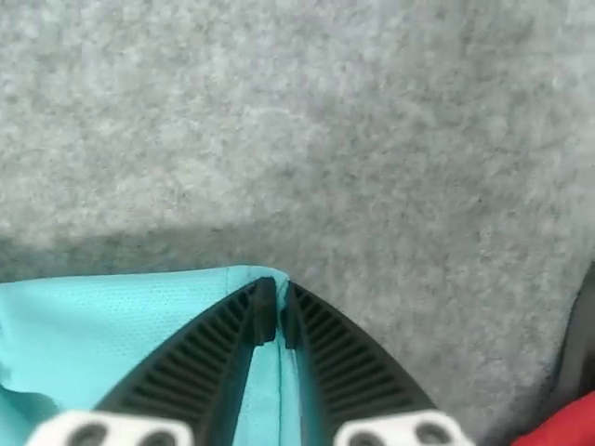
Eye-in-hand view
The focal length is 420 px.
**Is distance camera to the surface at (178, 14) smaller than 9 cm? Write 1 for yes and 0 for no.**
0

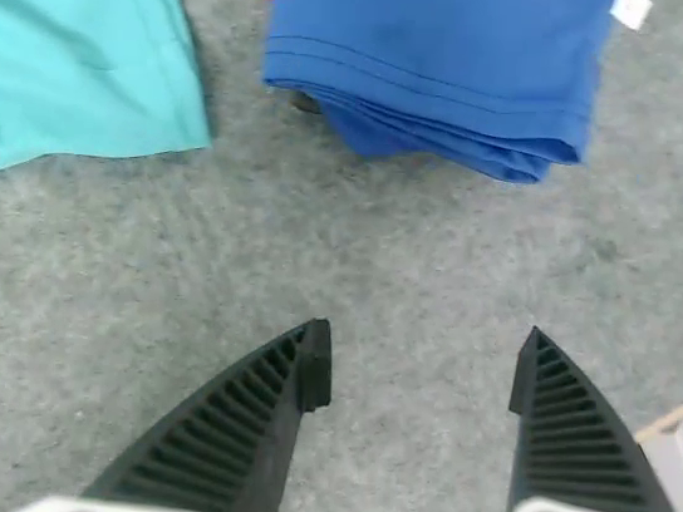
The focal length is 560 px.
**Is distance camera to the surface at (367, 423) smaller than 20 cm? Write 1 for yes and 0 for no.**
0

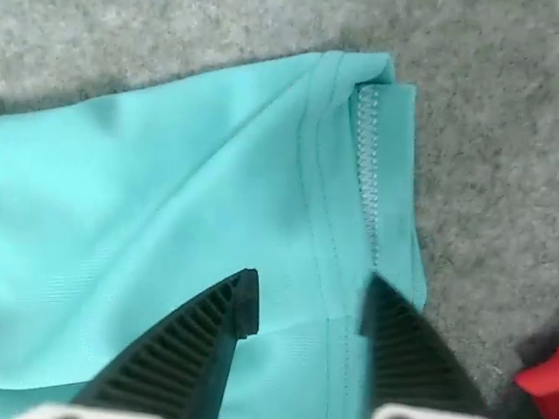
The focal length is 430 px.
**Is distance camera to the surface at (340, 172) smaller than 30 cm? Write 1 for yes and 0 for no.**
1

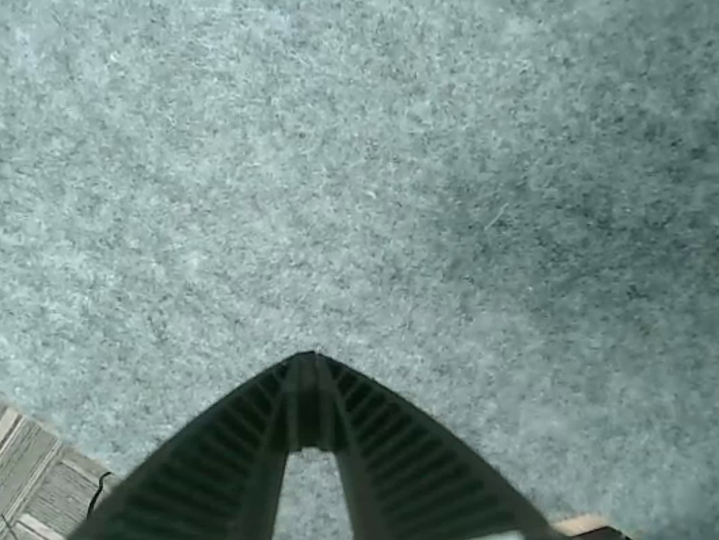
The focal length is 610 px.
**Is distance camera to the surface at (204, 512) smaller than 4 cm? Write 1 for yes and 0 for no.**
0

